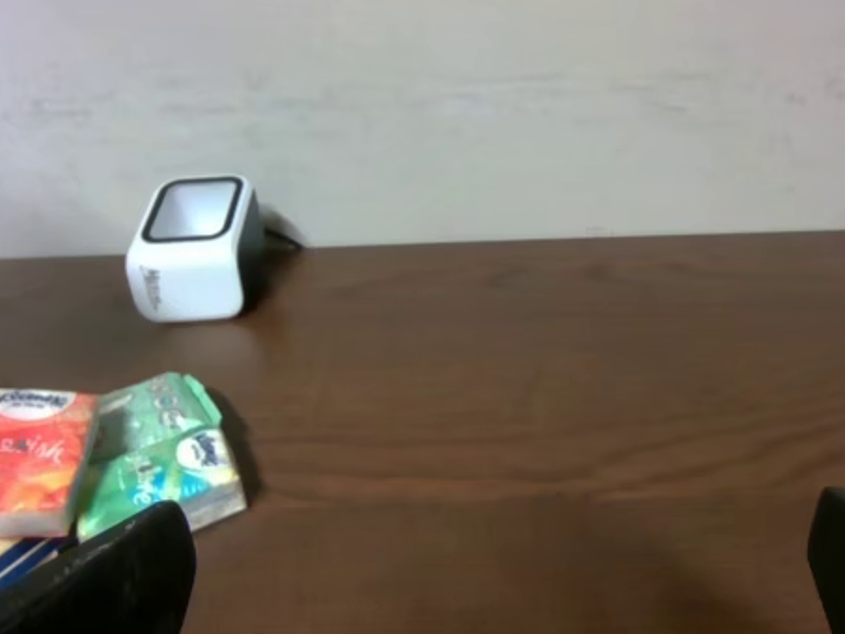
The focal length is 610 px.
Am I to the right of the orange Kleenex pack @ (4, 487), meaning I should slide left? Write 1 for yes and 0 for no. 1
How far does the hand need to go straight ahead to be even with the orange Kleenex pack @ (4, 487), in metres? Close to 0.135 metres.
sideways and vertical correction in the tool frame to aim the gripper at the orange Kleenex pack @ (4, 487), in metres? You'd move 0.212 metres to the left and 0.098 metres down.
